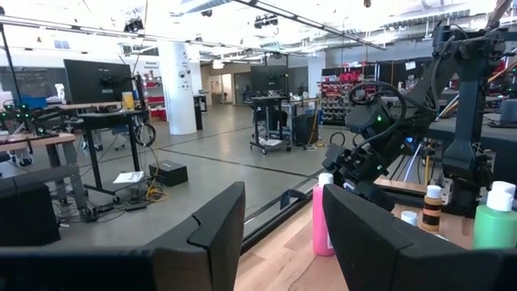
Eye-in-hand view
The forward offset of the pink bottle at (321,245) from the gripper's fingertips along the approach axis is 11.4 inches.
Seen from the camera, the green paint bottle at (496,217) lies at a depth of 14.7 inches.
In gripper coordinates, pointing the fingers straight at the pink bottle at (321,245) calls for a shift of 3.9 inches to the right and 10.8 inches down.
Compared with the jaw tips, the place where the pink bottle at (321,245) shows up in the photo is lower.
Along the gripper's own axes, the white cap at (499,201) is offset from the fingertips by 13.4 inches to the right, 5.9 inches down and 9.3 inches forward.
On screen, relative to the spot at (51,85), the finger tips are lower.
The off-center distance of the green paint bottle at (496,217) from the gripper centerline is 12.9 inches to the right.
